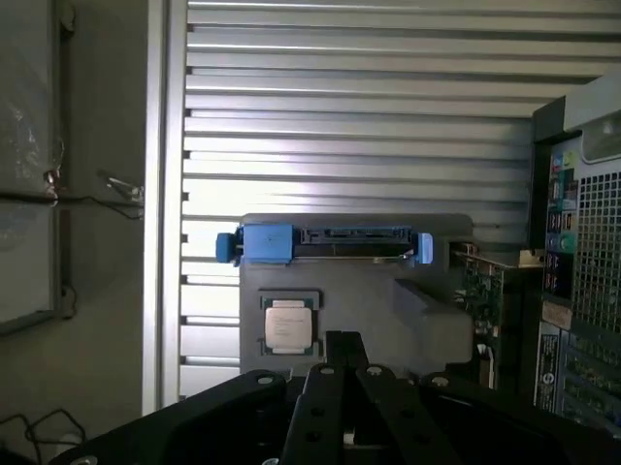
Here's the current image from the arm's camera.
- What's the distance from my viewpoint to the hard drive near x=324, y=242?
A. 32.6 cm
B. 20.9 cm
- B. 20.9 cm
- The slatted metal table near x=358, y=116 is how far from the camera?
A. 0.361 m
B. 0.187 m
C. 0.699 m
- A. 0.361 m
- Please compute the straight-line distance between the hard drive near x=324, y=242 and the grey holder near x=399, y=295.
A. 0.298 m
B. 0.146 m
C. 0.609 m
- B. 0.146 m
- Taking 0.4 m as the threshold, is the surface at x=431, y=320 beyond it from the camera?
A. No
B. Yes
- A. No
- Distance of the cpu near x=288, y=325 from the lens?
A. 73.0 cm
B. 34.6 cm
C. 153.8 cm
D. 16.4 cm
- B. 34.6 cm
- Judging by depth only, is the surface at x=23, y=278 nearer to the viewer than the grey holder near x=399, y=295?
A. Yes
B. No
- B. No
